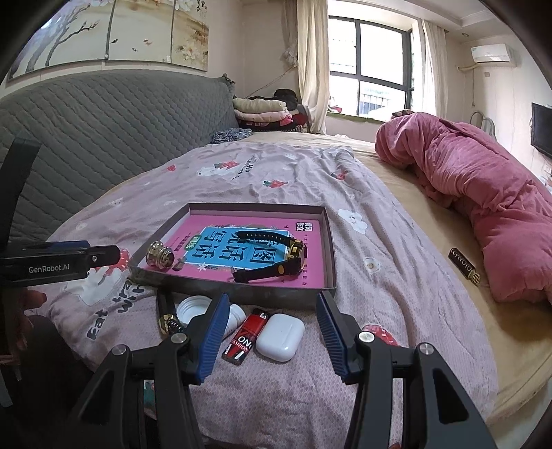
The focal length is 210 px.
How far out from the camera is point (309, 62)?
191.1 centimetres

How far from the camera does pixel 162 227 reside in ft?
1.20

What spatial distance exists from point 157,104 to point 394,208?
117.6 centimetres

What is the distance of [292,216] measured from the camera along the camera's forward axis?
0.43 metres

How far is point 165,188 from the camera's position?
0.61 meters

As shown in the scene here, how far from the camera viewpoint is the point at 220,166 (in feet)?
2.52

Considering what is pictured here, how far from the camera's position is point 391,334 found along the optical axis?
211 mm

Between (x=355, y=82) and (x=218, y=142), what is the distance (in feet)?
9.30

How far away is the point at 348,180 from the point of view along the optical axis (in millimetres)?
619

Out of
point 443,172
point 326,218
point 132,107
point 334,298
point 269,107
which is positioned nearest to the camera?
point 334,298

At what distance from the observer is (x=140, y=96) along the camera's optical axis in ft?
2.27

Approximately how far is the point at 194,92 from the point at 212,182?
103.5 centimetres

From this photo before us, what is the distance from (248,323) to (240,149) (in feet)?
2.99

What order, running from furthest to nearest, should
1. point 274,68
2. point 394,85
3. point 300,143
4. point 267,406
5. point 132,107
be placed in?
point 394,85, point 274,68, point 300,143, point 132,107, point 267,406

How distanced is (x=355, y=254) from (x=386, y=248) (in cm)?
7.8

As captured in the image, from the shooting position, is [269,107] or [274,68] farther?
[274,68]

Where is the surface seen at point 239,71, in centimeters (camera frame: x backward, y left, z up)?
(-205.3, 45.4, 219.4)

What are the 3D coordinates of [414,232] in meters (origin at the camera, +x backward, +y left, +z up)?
(-0.398, -0.313, 0.019)

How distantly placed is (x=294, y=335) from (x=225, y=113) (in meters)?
1.83

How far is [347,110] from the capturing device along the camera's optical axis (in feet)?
9.48

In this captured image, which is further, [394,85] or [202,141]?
[394,85]

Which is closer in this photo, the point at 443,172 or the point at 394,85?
the point at 443,172

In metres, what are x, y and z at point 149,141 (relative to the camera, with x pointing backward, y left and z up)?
(-0.822, 0.614, 0.491)
